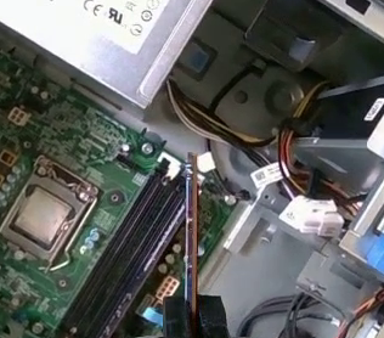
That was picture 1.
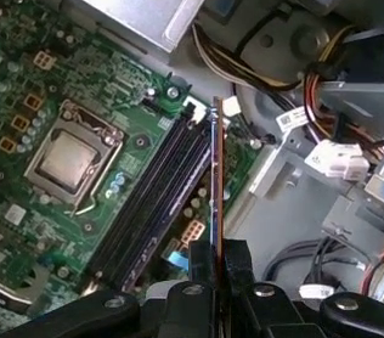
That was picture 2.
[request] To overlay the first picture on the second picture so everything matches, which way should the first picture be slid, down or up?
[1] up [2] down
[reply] 1
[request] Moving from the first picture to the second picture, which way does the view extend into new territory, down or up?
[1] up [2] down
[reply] 2
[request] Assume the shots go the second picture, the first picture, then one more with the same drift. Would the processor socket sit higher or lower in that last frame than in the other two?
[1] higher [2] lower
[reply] 2
